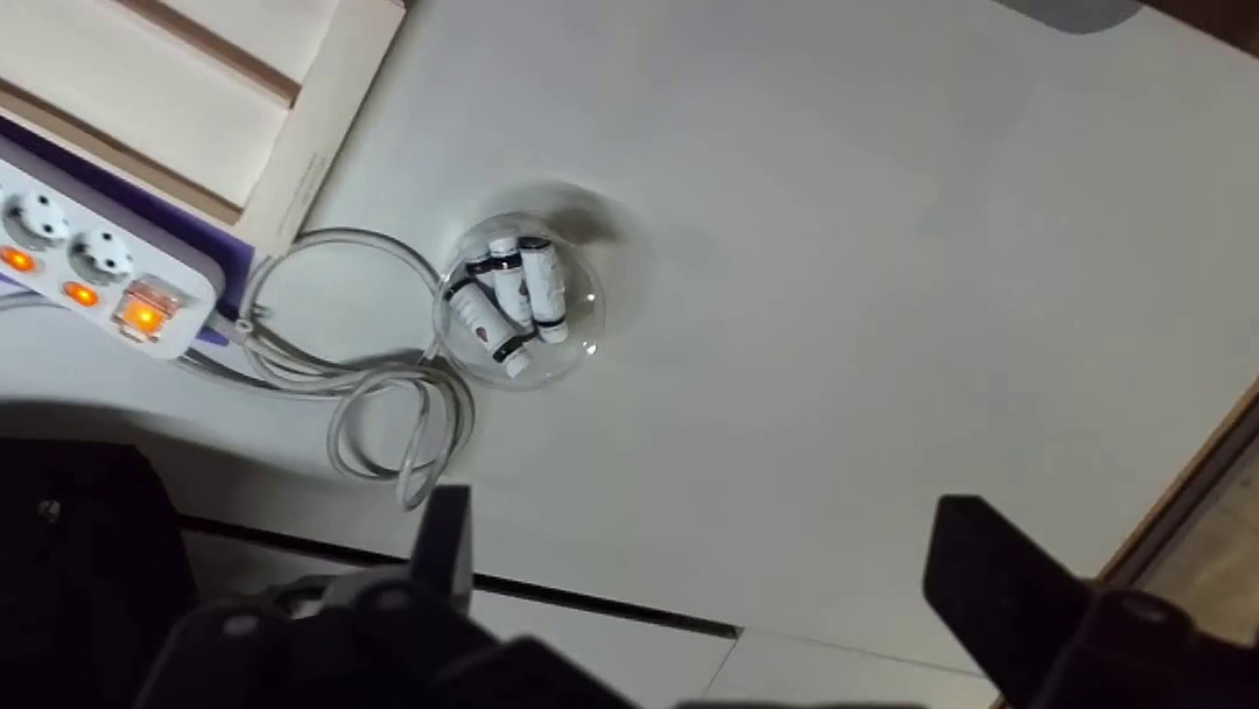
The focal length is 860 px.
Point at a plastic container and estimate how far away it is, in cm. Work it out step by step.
Location: (554, 359)
Edges: (443, 278), (601, 331)
Apparent span = √((601 - 443)² + (331 - 278)²) = 167 px
Physical span ≈ 12.7 cm
Distance = focal length · physical span / apparent span = 860 · 12.7 / 167 = 65.4 cm
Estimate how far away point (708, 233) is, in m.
0.64
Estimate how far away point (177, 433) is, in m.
0.67
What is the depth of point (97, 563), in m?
0.60
